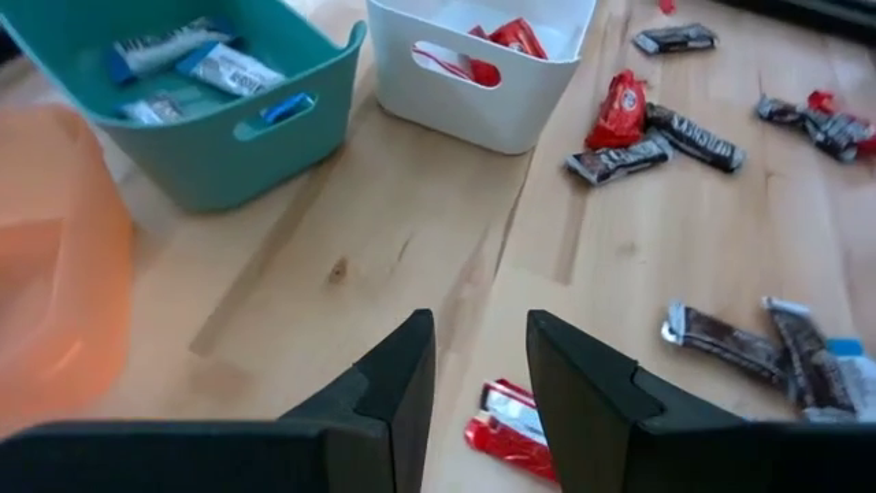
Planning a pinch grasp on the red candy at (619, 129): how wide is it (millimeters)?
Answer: 34 millimeters.
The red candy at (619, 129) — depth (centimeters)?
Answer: 31.7 centimeters.
